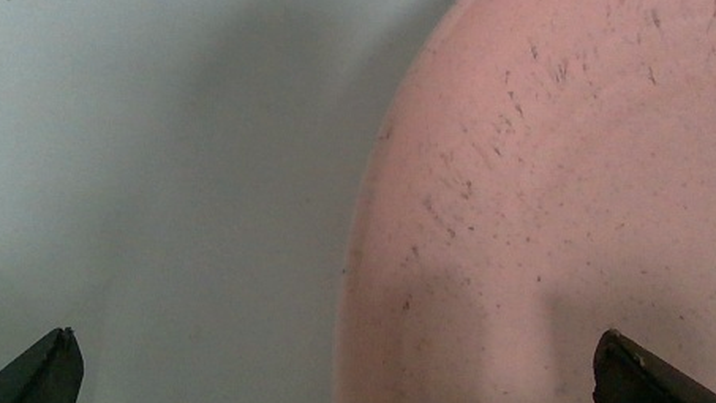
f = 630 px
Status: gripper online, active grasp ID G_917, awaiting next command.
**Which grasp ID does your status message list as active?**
G_917

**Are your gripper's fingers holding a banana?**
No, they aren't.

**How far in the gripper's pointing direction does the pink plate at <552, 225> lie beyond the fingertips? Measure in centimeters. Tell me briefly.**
I'd say 3.0 centimeters.

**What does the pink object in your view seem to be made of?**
It looks like smooth plastic, though it could be glazed ceramic.

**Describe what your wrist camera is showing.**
A pink, curved-edged object with dark scuffs and specks fills the right side, next to a plain pale grey surface, with two dark gripper tips at the bottom corners.

